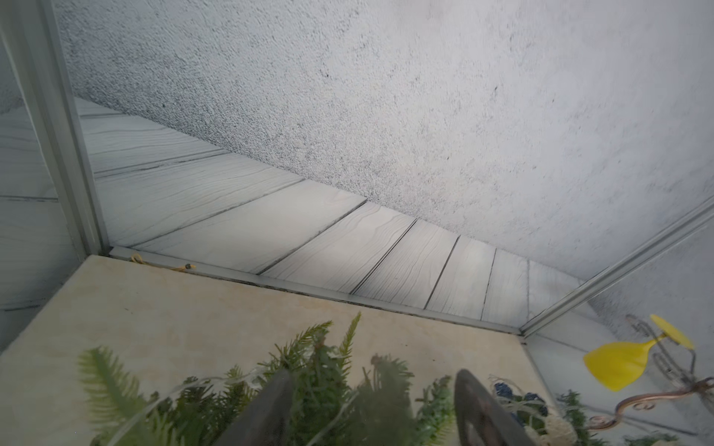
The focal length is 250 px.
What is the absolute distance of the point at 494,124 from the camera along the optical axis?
0.41 metres

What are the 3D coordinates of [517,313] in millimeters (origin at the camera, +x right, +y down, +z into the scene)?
(489, 233, 808)

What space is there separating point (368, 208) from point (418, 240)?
14.6 centimetres

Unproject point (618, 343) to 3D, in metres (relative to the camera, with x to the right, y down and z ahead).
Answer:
(0.573, 0.226, 0.563)

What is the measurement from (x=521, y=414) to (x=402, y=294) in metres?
0.37

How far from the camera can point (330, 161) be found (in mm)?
419

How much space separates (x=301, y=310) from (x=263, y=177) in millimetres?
272

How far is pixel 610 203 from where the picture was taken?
21.69 inches

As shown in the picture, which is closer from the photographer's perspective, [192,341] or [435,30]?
[435,30]

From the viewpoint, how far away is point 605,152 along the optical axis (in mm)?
465

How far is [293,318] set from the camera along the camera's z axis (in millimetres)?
516

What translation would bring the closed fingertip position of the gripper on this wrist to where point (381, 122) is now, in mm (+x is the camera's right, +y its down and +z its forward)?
(25, -217, 293)

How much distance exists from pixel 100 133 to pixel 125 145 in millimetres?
27

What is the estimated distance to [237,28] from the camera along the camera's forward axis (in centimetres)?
29.3

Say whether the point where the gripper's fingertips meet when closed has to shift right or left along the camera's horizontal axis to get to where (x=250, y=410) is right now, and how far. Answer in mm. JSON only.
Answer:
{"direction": "left", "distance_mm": 33}

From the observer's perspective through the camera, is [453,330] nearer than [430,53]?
No

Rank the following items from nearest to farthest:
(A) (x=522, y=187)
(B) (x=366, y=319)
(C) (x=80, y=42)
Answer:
(C) (x=80, y=42)
(A) (x=522, y=187)
(B) (x=366, y=319)

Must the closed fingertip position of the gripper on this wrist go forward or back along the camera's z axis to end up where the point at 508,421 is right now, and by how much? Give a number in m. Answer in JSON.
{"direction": "back", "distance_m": 0.027}

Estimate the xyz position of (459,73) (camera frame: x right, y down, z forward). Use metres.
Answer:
(0.134, -0.218, 0.355)

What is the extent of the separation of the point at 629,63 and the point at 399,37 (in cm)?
34.9

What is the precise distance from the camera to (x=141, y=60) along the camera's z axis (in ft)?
0.98

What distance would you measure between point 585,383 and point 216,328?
0.93m

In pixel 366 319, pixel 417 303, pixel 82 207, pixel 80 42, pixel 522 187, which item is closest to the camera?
pixel 80 42

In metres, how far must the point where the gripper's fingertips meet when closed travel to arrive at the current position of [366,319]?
0.52

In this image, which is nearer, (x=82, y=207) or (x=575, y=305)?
(x=82, y=207)

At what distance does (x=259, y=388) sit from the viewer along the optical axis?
0.13m

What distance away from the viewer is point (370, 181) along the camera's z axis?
45.5 cm
